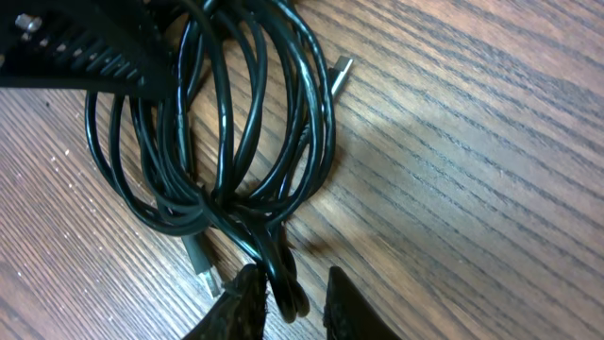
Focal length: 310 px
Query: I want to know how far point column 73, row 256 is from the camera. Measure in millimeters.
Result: Approximately 176 mm.
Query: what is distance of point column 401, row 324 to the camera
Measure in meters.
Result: I'd say 0.135 m.
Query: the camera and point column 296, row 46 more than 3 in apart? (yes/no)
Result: Yes
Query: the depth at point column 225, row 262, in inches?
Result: Roughly 6.1 in.
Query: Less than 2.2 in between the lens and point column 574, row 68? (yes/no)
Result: No
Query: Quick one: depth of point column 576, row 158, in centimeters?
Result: 12.3 cm or so.
